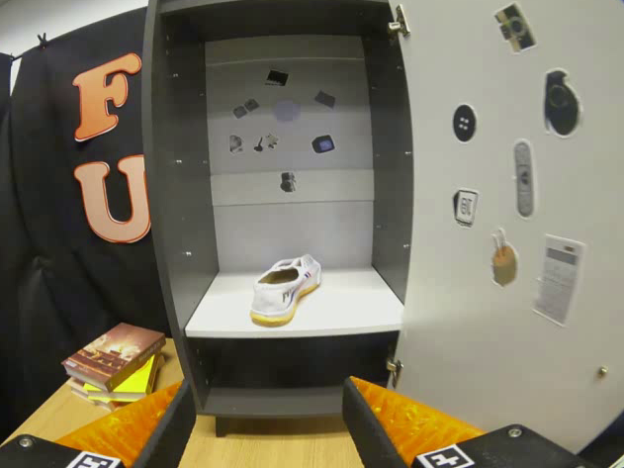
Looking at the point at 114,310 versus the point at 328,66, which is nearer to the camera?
the point at 328,66

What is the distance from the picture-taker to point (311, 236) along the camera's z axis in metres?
0.71

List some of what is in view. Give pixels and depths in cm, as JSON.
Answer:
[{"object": "white shoe", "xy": [285, 288], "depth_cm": 47.7}, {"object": "grey shoe cabinet", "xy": [178, 209], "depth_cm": 43.2}]

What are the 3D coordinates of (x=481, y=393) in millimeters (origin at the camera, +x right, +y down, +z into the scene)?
(170, 170, 246)

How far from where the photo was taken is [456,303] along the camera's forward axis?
319 mm

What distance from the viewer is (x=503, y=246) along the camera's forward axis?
0.819ft

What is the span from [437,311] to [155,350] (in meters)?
0.65

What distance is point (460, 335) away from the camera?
0.30 m

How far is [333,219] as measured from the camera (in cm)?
70.0

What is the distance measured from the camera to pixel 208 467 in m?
0.42

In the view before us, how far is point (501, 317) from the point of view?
243 millimetres

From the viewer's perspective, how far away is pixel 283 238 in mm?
704

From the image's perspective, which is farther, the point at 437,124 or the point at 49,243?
the point at 49,243

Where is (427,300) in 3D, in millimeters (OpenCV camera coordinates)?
(148, 93, 385)

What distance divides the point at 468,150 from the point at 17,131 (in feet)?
3.93

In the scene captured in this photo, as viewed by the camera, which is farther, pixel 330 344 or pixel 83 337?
pixel 83 337

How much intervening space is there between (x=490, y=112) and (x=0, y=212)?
1.19 meters

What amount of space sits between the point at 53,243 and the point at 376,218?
96.4 cm
